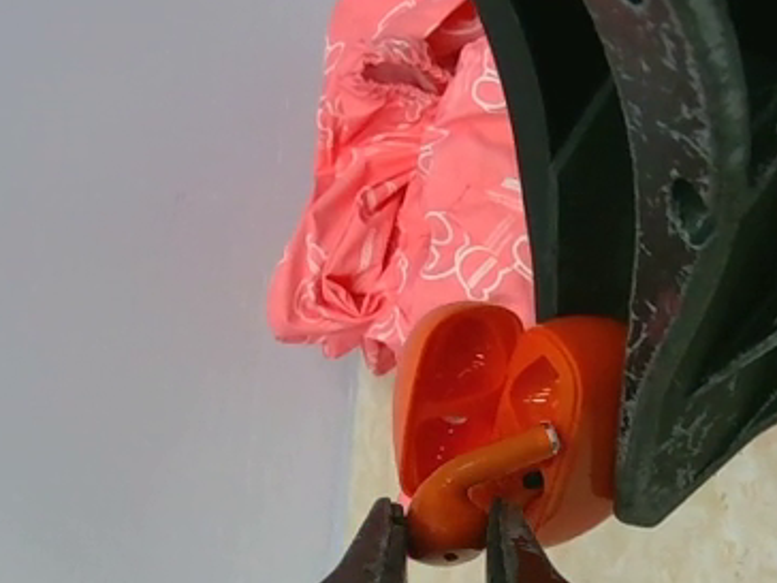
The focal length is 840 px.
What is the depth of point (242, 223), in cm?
68.7
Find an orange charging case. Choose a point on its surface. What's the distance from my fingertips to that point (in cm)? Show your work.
Where the fingertips would meet: pixel (453, 525), depth ~ 14.9 cm
Orange charging case: pixel (506, 406), depth ~ 15.2 cm
Forward = object depth - fingertip depth = 15.2 - 14.9 = 0.3 cm
Right of the fingertips ~ 1.0 cm
Down from the fingertips ~ -2.1 cm
Distance = sqrt(forward**2 + right**2 + down**2) = sqrt(0.3**2 + 1.0**2 + (-2.1)**2) = 2.3 cm
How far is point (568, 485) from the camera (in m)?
0.147
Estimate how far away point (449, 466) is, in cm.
14.2
